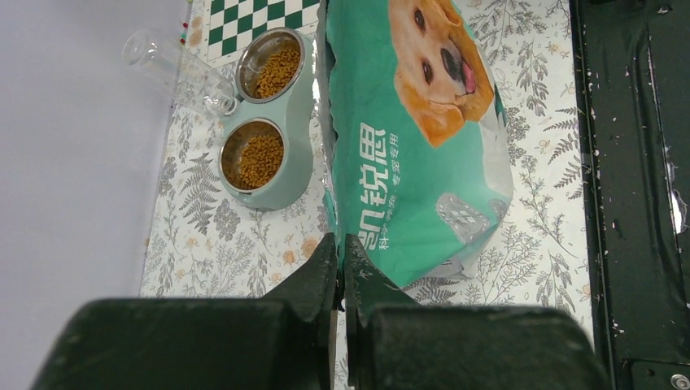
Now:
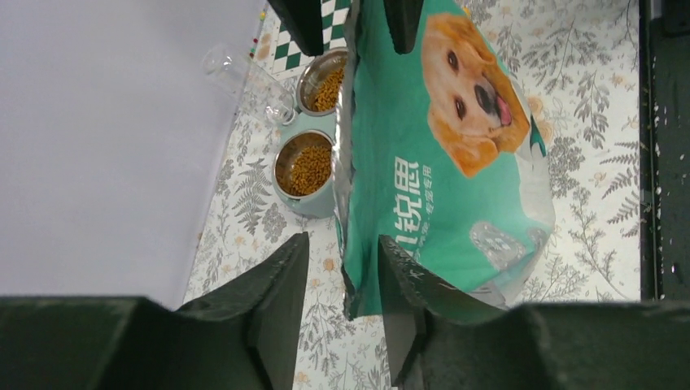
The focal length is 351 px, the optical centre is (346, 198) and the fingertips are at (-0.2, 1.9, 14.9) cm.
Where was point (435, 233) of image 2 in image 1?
[402, 206]
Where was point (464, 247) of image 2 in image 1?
[430, 220]
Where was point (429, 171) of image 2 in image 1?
[395, 139]
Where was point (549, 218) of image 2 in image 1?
[508, 189]
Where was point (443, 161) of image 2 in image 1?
[410, 128]
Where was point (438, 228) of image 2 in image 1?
[404, 201]
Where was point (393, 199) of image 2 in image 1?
[358, 169]
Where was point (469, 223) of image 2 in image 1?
[436, 195]
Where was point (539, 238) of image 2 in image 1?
[501, 210]
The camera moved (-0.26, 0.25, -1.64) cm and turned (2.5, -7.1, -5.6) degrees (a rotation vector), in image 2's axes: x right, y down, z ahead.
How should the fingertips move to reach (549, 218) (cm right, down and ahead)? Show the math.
Match in image 1: (508, 189)
Lens distortion: small, but the point shifts too little to triangulate reliably
Depth ≈ 28.6 cm
Right of the camera ≈ 16.7 cm
Down from the camera ≈ 1.7 cm
Offset = (right, down, depth) − fingertips = (16.7, 1.7, 28.6) − (-0.2, 1.9, 14.9) = (16.9, -0.2, 13.7) cm
Between the fingers? no
